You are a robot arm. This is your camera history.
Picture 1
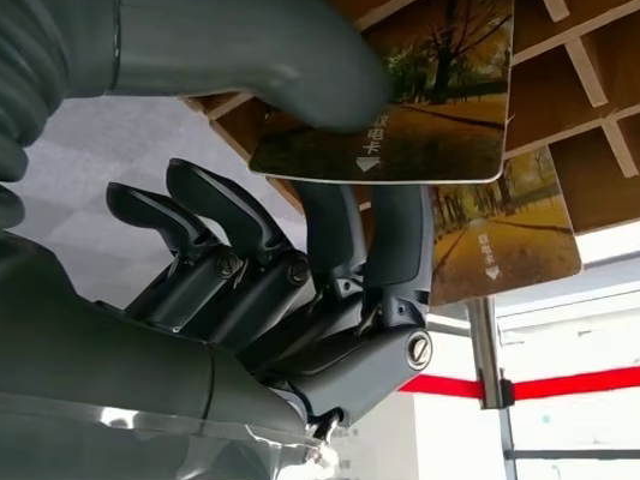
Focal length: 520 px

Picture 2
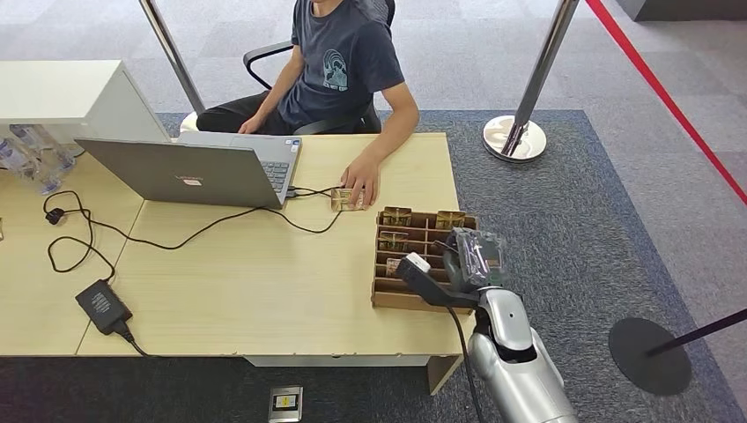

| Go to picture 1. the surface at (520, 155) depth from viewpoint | 0.144 meters |
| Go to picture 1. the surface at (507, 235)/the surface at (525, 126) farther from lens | the surface at (507, 235) |
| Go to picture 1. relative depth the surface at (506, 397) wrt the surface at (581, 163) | 1.036 meters |
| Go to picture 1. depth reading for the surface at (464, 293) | 0.160 meters |
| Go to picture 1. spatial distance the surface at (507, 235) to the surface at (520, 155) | 0.024 meters |
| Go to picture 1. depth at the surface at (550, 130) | 0.121 meters |
